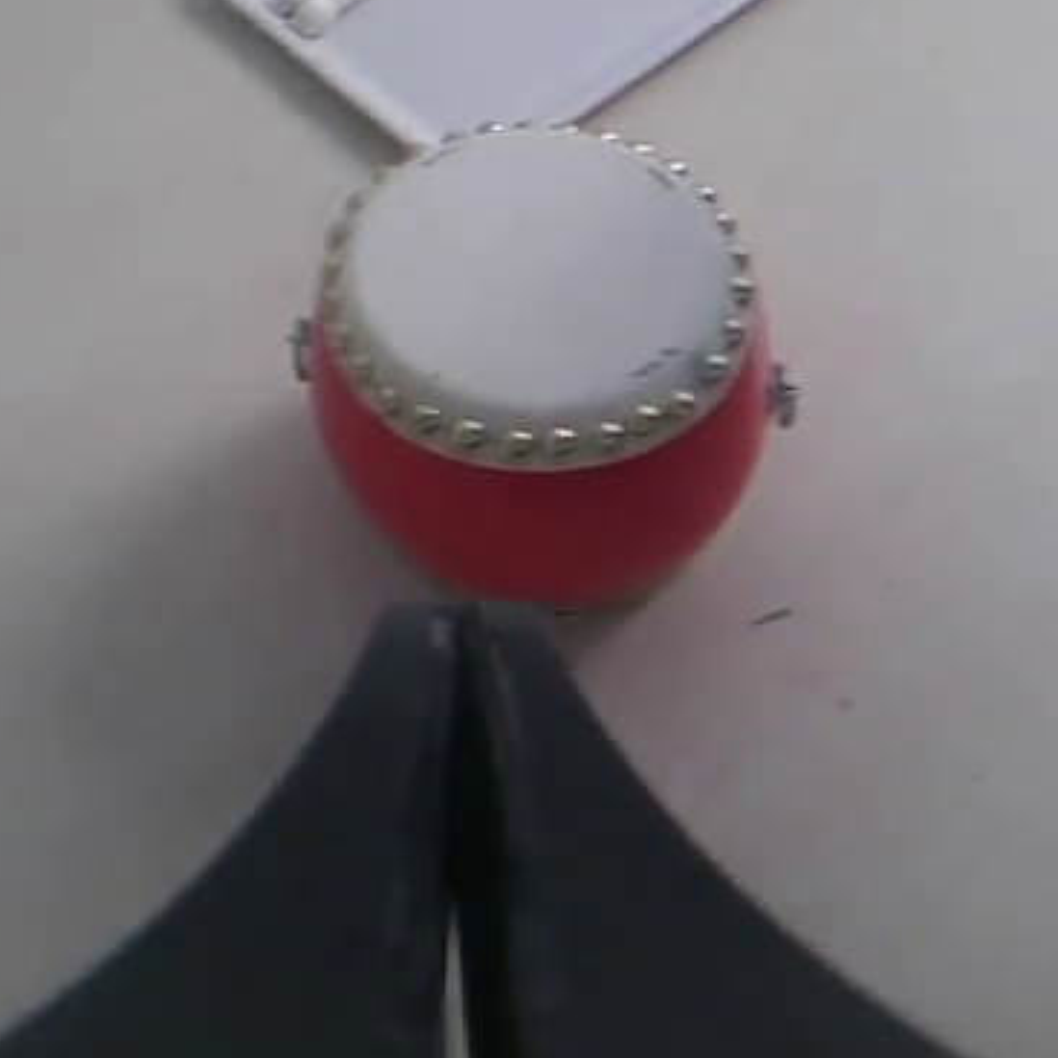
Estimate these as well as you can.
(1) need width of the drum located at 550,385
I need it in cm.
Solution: 12.9cm
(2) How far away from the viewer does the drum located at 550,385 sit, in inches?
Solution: 14.5in
